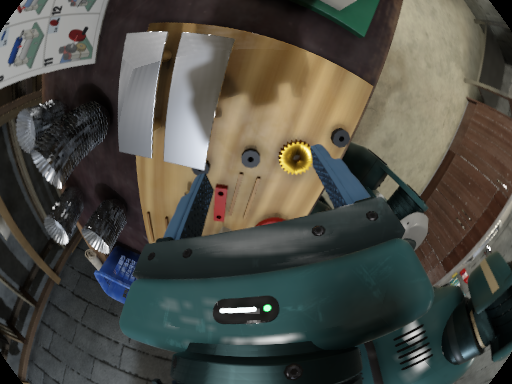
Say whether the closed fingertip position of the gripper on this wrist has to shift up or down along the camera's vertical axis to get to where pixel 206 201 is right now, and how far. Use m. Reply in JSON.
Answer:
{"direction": "down", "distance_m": 0.027}

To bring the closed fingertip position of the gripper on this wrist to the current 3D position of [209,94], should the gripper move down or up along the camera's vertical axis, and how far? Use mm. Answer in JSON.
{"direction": "up", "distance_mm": 77}

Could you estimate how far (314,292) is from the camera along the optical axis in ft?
0.136

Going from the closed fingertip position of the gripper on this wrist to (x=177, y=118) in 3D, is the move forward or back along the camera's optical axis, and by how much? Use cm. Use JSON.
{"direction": "forward", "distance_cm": 1.9}

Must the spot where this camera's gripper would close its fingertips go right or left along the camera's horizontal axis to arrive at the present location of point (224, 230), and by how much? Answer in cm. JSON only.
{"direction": "left", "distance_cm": 6.4}

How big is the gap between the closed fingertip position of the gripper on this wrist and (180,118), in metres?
0.103

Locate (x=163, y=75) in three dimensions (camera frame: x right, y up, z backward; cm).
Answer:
(-12.5, 15.8, -18.9)

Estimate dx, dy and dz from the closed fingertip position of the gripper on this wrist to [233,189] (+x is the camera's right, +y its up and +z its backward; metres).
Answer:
(-0.040, -0.015, -0.151)

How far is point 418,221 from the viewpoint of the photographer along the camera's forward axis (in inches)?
12.97

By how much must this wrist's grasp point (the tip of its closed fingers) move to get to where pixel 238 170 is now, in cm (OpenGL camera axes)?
(-3.0, 1.4, -13.0)

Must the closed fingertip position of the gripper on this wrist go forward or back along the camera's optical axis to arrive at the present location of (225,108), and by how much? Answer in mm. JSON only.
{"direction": "forward", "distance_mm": 72}

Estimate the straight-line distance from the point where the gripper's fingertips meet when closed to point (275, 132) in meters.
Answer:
0.116

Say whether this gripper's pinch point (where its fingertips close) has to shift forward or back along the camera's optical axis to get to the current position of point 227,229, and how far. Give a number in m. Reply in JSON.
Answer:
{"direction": "forward", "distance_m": 0.203}

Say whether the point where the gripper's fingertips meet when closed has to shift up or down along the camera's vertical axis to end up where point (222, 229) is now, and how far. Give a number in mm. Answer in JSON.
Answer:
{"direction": "down", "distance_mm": 93}

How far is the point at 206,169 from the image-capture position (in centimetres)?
26.2

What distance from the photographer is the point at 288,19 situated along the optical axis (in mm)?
156

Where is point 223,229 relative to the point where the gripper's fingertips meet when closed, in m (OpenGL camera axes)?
(-0.066, -0.093, -0.197)

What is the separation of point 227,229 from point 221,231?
0.014m
